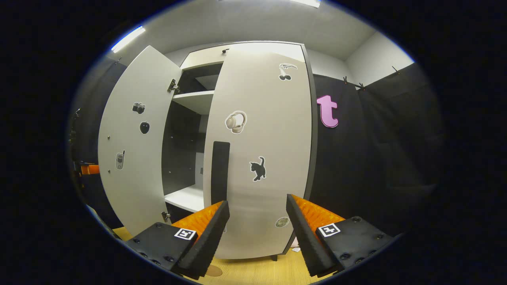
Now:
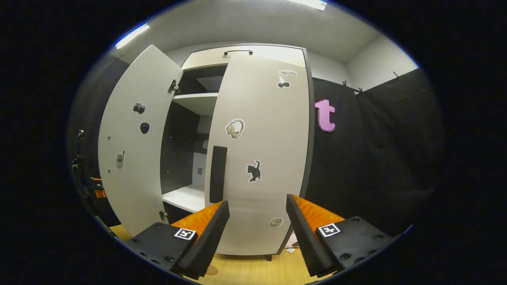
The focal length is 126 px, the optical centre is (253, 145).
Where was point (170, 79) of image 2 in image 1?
[169, 79]
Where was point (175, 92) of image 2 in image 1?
[174, 92]
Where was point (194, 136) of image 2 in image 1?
[196, 136]
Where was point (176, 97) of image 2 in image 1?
[176, 97]
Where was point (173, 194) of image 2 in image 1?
[176, 194]
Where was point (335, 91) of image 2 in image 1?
[336, 87]
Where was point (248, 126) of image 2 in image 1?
[250, 120]
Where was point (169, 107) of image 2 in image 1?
[169, 107]
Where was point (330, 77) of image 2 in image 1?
[331, 73]
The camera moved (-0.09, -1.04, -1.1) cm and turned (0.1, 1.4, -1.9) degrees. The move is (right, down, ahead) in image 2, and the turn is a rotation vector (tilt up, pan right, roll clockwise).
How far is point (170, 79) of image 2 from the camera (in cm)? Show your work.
In image 1: (169, 79)
Lens distortion: too large to triangulate
Depth ≈ 32.1 cm
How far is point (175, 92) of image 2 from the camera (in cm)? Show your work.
In image 1: (174, 92)
Lens distortion: too large to triangulate
Depth ≈ 37.6 cm
